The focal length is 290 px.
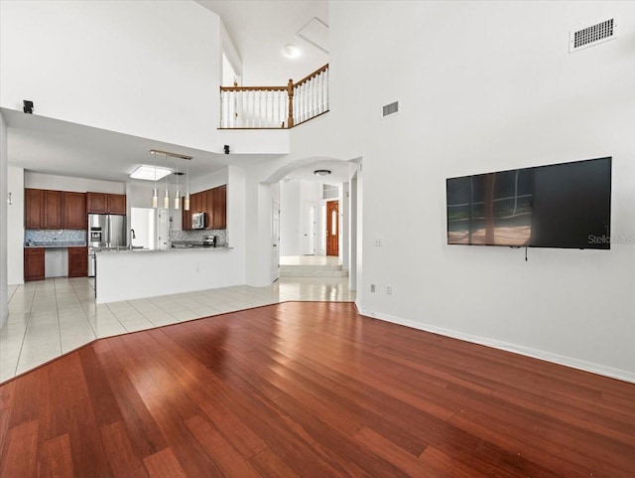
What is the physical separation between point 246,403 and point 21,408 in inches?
61.8

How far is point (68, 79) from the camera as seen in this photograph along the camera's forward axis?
4078mm

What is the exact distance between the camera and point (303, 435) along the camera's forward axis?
179 cm

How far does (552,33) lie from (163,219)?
10062mm

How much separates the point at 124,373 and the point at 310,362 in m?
1.67

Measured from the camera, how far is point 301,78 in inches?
327

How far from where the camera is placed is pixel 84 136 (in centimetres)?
480

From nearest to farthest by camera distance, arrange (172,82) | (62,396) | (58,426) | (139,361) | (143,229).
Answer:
(58,426)
(62,396)
(139,361)
(172,82)
(143,229)

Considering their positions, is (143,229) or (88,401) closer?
(88,401)

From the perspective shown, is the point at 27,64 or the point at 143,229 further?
the point at 143,229

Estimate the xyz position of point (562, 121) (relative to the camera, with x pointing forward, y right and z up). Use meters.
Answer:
(2.76, 2.33, 1.12)

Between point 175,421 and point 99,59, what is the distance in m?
5.16

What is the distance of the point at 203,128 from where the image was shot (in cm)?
553

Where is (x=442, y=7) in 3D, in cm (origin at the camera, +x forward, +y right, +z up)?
(356, 154, 285)

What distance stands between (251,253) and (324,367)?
184 inches

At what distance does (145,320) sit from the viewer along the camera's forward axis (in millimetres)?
4188

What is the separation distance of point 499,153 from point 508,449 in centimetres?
276

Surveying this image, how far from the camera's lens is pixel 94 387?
7.68ft

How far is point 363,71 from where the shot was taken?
14.5 ft

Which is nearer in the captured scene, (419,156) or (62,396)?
(62,396)

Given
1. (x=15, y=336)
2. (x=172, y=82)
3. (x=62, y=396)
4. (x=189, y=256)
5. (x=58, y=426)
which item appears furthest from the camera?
(x=189, y=256)

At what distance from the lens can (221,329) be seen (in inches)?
149

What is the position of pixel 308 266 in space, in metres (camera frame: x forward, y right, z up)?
(8.53, -0.28, -0.82)
